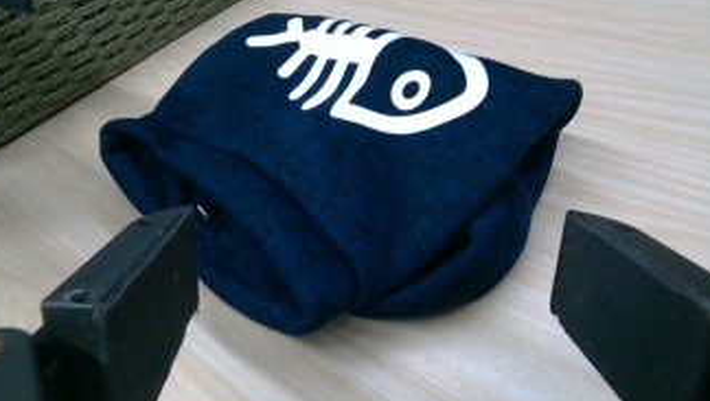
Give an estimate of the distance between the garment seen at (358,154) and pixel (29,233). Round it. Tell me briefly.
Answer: Just about 20 centimetres.
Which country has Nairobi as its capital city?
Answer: Kenya
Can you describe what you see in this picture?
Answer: A dark blue fabric item with a white fish skeleton print lies on a pale wood-grain surface between two black gripper jaws, with a woven greenish object in the upper left corner.
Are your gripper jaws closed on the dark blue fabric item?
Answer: No, the jaws are open and not closed on the fabric.
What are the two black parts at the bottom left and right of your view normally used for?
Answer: Gripping and holding objects
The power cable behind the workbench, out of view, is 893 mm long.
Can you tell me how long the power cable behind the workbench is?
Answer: The power cable behind the workbench is 893 mm long.
